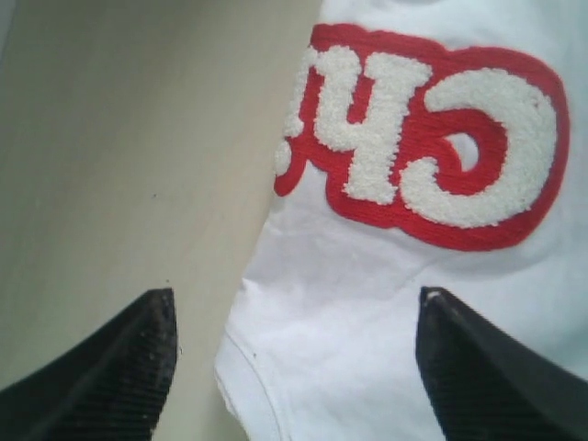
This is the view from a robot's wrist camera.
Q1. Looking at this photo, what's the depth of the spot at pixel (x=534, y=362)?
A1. ~0.080 m

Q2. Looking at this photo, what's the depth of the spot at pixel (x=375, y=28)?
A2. ~0.224 m

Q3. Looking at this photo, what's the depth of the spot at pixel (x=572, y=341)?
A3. ~0.193 m

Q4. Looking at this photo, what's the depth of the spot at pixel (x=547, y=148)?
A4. ~0.195 m

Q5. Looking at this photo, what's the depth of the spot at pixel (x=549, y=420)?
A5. ~0.062 m

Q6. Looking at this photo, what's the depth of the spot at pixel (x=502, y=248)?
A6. ~0.208 m

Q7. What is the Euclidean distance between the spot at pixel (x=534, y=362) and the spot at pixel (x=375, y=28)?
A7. ~0.182 m

